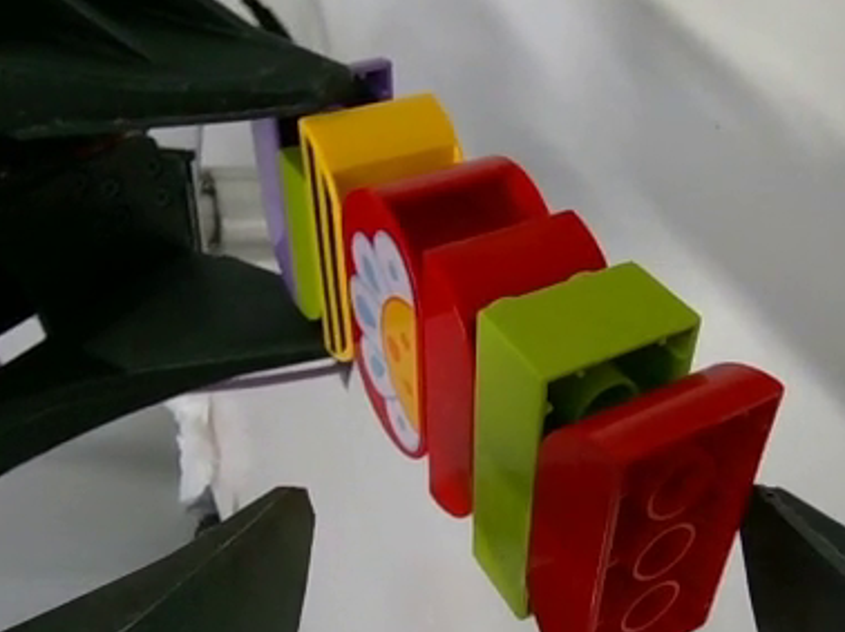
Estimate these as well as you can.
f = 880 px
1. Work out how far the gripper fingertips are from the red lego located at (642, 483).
Around 0.033 m, I'd say.
